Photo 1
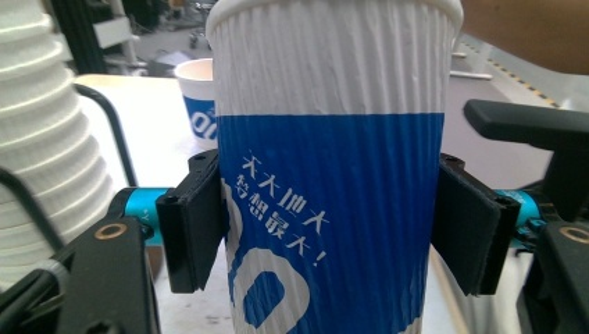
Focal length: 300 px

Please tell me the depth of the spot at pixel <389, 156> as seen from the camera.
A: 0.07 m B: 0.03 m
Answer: A
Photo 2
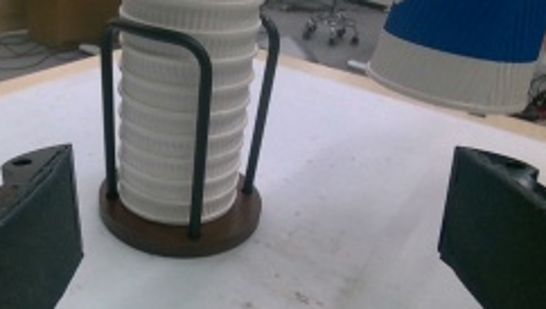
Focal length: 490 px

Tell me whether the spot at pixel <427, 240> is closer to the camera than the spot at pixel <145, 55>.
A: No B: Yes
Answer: A
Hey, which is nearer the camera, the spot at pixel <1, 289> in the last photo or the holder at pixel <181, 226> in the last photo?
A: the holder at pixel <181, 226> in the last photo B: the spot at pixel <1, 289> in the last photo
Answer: B
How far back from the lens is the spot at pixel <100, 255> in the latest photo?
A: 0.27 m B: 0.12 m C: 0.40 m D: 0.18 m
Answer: A
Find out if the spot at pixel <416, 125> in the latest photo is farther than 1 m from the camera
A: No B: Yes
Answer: A
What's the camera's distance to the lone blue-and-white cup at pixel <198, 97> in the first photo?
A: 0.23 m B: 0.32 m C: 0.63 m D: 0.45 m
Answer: B
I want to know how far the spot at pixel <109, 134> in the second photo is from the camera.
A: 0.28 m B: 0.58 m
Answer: A
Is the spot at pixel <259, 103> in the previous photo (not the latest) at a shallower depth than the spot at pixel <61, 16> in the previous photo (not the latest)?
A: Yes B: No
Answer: A
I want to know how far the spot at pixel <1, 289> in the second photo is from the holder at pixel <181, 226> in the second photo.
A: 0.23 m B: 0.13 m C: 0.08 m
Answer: A
